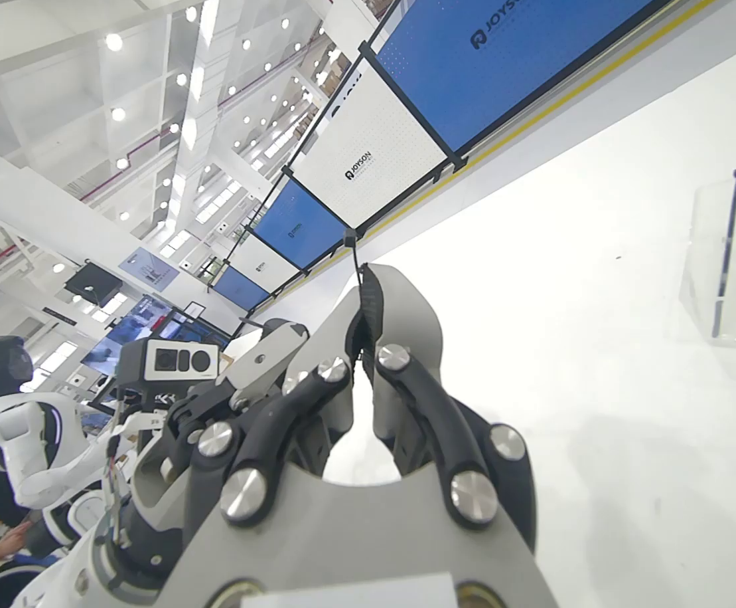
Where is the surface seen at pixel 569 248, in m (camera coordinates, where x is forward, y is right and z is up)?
(0.288, 0.199, 0.055)

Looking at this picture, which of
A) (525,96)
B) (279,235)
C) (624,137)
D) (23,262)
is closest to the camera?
(624,137)

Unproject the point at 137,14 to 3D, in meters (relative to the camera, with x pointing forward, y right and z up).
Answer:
(3.907, -3.183, 4.019)

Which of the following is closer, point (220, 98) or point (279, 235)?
point (279, 235)

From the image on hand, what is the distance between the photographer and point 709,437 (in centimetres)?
15.4

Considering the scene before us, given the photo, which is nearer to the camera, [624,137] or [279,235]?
[624,137]

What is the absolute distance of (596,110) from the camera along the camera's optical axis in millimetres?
1391

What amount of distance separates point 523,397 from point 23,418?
1.653 meters

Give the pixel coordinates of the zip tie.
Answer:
(350, 239)

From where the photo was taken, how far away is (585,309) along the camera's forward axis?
0.242 meters

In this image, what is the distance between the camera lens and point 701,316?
182 mm

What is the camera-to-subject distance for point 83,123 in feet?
15.632

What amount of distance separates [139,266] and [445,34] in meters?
5.350

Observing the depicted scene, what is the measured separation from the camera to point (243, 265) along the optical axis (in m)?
4.339

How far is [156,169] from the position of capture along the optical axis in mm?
6020

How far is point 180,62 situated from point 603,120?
6.850 m

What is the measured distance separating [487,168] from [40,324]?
7.743m

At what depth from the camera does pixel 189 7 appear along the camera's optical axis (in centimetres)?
435.5
